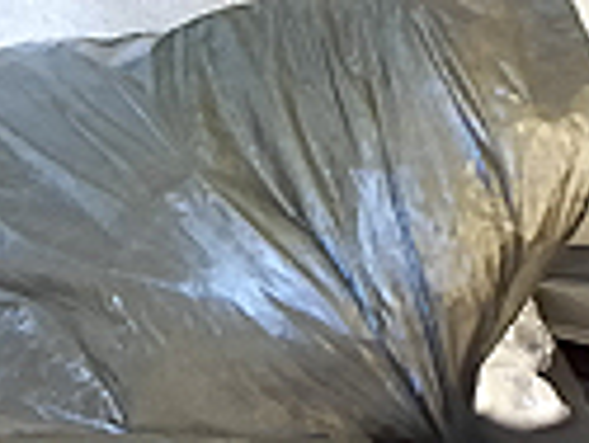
Q: Depth of the spot at (355,341) from the viewer?
[a] 11.6 cm
[b] 5.5 cm
A: [a] 11.6 cm
Q: distance from camera to the spot at (464,134)?
[a] 18.9 cm
[b] 12.4 cm
A: [b] 12.4 cm
Q: Can you tell how far the spot at (393,341) is from the camera?
[a] 11.5 cm
[b] 22.6 cm
[c] 16.1 cm
[d] 8.2 cm
A: [a] 11.5 cm
Q: Depth reading at the spot at (360,374)?
[a] 20.6 cm
[b] 11.6 cm
A: [b] 11.6 cm
